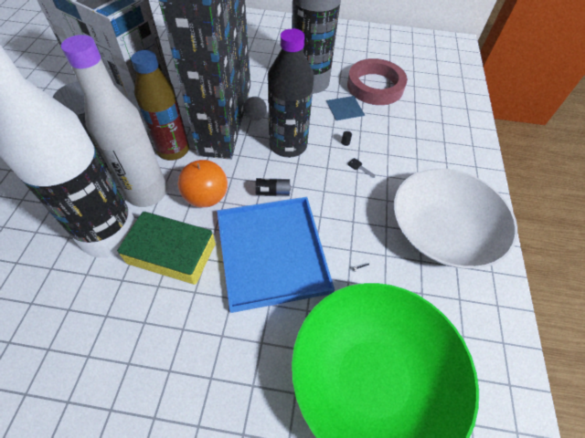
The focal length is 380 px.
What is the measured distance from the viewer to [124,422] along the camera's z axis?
0.390 m

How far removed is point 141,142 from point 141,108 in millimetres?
83

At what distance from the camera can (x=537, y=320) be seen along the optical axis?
1.193 m

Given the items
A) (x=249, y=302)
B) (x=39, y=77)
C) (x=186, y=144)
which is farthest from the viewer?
(x=39, y=77)

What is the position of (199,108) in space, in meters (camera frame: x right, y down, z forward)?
(-0.127, -0.152, 0.515)

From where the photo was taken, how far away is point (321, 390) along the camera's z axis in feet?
1.314

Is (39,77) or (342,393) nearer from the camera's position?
(342,393)

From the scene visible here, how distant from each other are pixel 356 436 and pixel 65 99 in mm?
522

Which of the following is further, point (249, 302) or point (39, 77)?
point (39, 77)

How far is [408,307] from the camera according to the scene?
43.3 centimetres

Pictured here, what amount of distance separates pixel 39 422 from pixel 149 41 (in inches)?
18.73

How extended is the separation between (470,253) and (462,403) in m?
0.204

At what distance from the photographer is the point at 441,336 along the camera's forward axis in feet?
1.367

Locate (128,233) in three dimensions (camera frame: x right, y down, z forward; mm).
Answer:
(-207, 18, 475)

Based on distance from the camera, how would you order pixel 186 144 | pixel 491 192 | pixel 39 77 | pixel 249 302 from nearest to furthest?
pixel 249 302
pixel 491 192
pixel 186 144
pixel 39 77

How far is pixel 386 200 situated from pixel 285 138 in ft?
0.582

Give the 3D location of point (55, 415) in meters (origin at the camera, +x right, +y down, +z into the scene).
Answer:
(-0.246, 0.204, 0.391)

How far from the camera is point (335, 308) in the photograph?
43.0 cm

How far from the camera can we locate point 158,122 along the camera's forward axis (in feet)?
1.726

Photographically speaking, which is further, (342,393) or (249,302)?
(249,302)

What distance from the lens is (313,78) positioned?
508 millimetres

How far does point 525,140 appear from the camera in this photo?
5.416 feet

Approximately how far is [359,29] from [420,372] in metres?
0.708
